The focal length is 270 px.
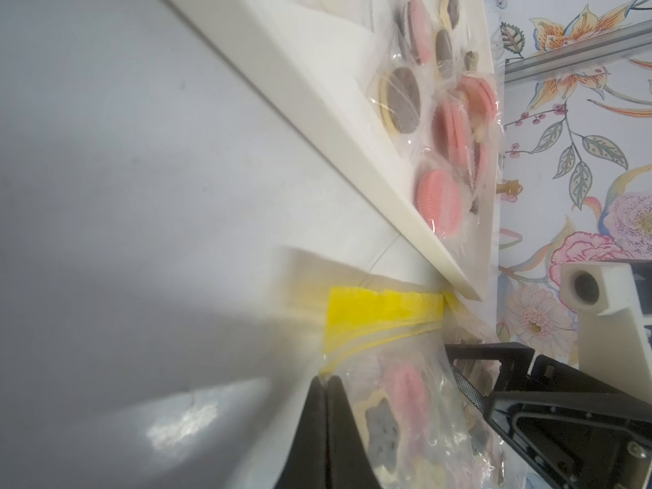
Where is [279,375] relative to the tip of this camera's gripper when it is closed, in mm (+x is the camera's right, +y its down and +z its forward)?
(-16, -7, -4)

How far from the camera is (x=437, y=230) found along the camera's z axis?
0.17 meters

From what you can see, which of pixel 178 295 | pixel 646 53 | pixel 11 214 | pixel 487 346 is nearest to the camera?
pixel 11 214

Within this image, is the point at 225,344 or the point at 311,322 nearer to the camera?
the point at 225,344

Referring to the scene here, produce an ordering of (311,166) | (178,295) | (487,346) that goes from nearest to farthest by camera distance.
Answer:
1. (178,295)
2. (311,166)
3. (487,346)

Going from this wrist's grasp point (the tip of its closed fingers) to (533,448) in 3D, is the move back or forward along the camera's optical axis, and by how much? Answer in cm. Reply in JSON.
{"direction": "forward", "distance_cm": 5.8}

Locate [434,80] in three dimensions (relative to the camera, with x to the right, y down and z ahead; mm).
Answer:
(73, -104, 181)

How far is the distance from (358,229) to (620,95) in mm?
733

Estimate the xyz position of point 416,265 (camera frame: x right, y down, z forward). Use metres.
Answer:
(0.061, 0.013, 0.184)

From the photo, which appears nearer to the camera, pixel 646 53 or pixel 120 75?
pixel 120 75

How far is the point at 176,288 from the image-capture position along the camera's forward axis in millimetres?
65

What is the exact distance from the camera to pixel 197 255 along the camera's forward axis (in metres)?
0.07

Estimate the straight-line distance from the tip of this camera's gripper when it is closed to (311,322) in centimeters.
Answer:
2.3

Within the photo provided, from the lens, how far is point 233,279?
76 mm

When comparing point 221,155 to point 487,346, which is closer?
point 221,155

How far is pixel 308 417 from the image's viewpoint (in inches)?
2.99

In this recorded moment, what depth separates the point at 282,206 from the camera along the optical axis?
0.09 meters

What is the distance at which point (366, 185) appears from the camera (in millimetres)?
113

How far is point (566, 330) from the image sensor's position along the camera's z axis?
0.54 meters

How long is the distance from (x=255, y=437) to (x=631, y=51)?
0.84 meters

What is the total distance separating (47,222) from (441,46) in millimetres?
231

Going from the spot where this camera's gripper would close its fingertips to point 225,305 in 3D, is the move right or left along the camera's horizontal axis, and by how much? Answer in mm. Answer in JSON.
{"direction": "left", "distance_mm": 28}

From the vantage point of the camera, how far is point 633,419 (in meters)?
0.13

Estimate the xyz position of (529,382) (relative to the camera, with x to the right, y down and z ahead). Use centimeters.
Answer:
(16.1, 10.1, 21.6)

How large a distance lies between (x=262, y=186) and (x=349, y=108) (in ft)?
0.16

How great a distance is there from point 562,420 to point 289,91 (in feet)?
0.67

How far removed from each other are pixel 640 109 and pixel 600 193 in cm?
15.5
